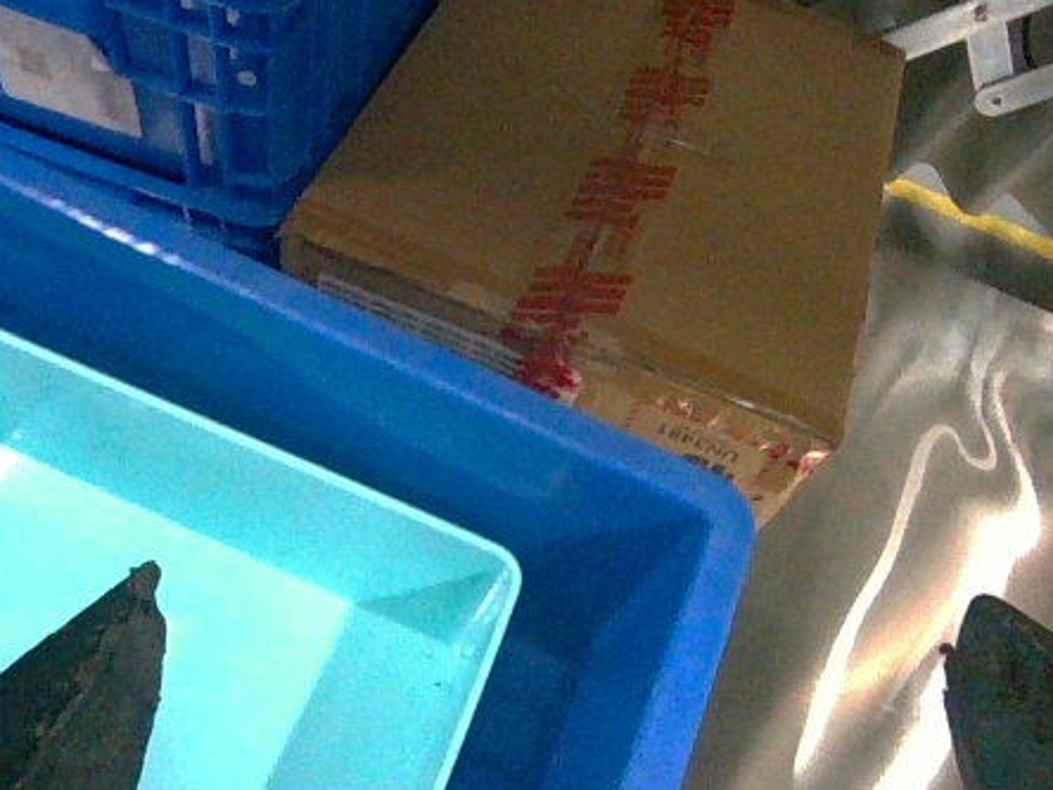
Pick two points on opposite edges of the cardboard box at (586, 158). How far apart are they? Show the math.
Actual size ≈ 36.5 cm
Edge pixels: (402, 62), (865, 303)
Size in the image = √((865 − 402)² + (303 − 62)²) = 522 px
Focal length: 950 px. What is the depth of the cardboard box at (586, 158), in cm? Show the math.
Depth = focal length × actual size ÷ size in the image = 950 × 36.5 ÷ 522 = 66.4 cm
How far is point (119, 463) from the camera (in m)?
0.437
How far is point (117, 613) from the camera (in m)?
0.091
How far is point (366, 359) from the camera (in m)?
0.347
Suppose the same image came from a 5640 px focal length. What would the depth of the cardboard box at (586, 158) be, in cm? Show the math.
Depth = focal length × actual size ÷ size in the image = 5640 × 36.5 ÷ 522 = 394.4 cm
